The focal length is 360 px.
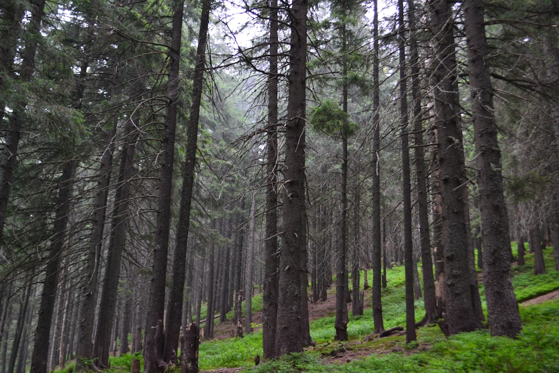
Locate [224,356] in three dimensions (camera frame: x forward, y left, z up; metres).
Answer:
(14.07, 2.12, -6.61)

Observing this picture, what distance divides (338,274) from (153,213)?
714cm

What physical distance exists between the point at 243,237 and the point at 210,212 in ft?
27.1

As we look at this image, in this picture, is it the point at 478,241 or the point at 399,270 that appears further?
the point at 399,270

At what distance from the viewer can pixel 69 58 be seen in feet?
32.5

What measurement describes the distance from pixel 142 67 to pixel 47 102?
615cm

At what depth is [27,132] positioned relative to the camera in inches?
372

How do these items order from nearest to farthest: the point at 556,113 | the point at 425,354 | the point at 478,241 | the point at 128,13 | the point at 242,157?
the point at 425,354 → the point at 242,157 → the point at 128,13 → the point at 556,113 → the point at 478,241

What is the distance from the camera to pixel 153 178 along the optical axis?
906 cm

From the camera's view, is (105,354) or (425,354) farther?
(105,354)

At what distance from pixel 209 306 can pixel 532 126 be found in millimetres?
22849

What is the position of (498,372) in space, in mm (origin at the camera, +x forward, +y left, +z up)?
(5117, -3105, -2634)

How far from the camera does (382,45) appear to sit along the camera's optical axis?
8.86m

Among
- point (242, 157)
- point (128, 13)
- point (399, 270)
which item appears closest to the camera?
point (242, 157)

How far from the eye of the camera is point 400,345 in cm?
938

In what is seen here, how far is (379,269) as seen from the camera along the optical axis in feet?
44.5

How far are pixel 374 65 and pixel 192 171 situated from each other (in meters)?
8.67

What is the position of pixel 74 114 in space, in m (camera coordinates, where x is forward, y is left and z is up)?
(9.30, 5.27, 1.85)

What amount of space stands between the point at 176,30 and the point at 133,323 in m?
41.4

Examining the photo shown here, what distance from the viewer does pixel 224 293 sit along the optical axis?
3108 cm

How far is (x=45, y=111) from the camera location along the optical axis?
8.59m

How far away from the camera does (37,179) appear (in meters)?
11.5

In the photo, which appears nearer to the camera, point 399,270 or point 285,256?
point 285,256
